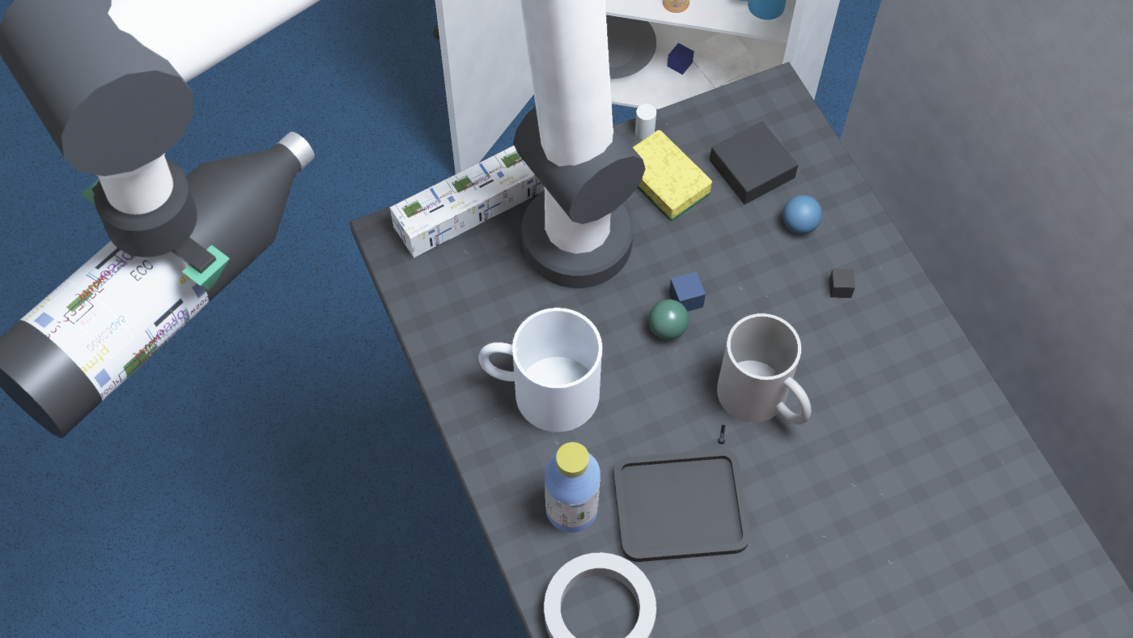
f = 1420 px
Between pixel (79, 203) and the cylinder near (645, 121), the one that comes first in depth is the cylinder near (645, 121).
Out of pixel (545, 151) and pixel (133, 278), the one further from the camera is pixel (545, 151).
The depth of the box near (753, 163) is one hundred fifty-nine centimetres.
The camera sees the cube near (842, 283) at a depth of one hundred fifty-two centimetres.
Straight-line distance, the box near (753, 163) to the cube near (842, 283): seventeen centimetres.
